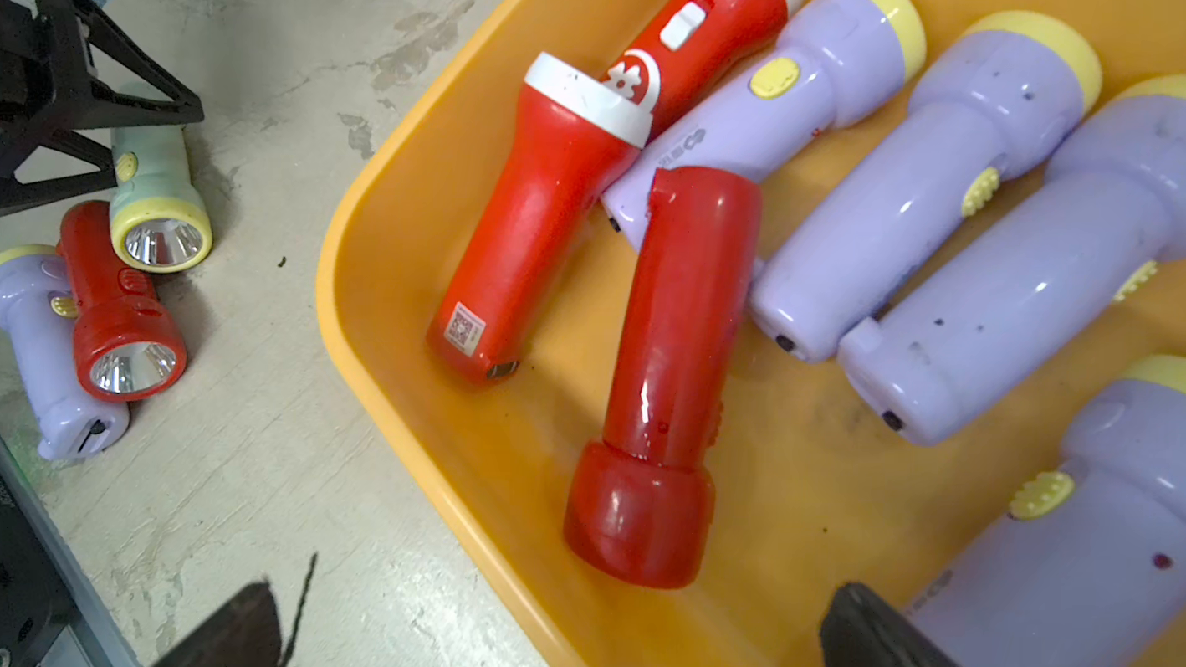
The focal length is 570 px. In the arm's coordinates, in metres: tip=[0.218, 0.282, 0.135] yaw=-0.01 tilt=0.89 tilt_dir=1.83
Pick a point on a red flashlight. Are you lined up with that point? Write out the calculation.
Red flashlight: at (639, 512)
Going straight down, the gripper lands at: (643, 595)
Gap right in the picture ≈ 0.002 m
Gap up in the picture ≈ 0.022 m
Picture right, in the arm's axes = (cos(yaw), sin(yaw)) = (cos(-0.01), sin(-0.01)) = (1.000, -0.010)
Picture up, in the arm's axes = (-sin(yaw), cos(yaw)) = (0.010, 1.000)
Move = gap right * picture right + gap up * picture up = 0.002 * (1.000, -0.010) + 0.022 * (0.010, 1.000) = (0.002, 0.022) m
Goal = tip + move = (0.218, 0.282) + (0.002, 0.022) = (0.220, 0.304) m
Length of the move = sqrt(0.002^2 + 0.022^2) = 0.022 m
Lined up (within 0.02 m)? 0.022 >= 0.02, so no
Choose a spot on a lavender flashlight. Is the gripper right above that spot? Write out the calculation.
Lavender flashlight: at (81, 425)
Going straight down, the gripper lands at: (643, 595)
Gap right in the picture ≈ -0.286 m
Gap up in the picture ≈ 0.065 m
Picture right, in the arm's axes = (cos(yaw), sin(yaw)) = (cos(-0.01), sin(-0.01)) = (1.000, -0.010)
Picture up, in the arm's axes = (-sin(yaw), cos(yaw)) = (0.010, 1.000)
Move = gap right * picture right + gap up * picture up = -0.286 * (1.000, -0.010) + 0.065 * (0.010, 1.000) = (-0.285, 0.068) m
Goal = tip + move = (0.218, 0.282) + (-0.285, 0.068) = (-0.067, 0.350) m
Length of the move = sqrt((-0.285)^2 + 0.068^2) = 0.293 m
Lined up (within 0.02 m)? 0.293 >= 0.02, so no
